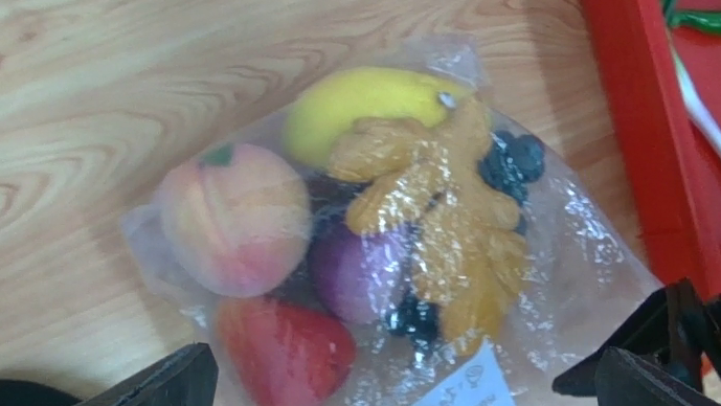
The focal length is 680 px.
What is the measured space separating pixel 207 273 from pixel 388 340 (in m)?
0.094

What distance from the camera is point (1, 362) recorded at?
36.8 cm

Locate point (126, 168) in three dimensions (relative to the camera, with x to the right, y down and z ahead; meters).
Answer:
(-0.129, -0.018, 0.390)

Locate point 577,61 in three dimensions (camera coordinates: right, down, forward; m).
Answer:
(0.144, -0.093, 0.452)

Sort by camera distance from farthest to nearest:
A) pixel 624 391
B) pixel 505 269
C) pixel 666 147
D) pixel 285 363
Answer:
pixel 666 147, pixel 505 269, pixel 285 363, pixel 624 391

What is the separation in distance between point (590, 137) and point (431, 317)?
0.627 feet

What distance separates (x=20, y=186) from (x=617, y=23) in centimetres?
35.3

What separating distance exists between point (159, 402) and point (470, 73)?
1.021ft

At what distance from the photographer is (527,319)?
1.178 feet

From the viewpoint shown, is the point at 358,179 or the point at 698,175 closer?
the point at 358,179

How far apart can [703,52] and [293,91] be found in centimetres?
28.5

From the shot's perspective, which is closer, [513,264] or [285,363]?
[285,363]

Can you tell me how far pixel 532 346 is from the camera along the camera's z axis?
35.9 centimetres

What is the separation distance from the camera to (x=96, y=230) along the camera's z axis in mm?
384

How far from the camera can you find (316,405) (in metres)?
0.322

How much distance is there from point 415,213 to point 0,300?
0.226 m

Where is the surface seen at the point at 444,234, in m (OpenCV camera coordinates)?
(0.043, 0.016, 0.343)

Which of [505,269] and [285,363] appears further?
[505,269]

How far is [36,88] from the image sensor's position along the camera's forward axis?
15.14 inches

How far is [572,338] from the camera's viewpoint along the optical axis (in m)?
0.367

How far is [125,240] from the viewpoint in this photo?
0.386 metres

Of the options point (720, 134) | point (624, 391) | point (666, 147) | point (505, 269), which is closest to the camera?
point (624, 391)

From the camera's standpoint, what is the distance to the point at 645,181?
0.424 m
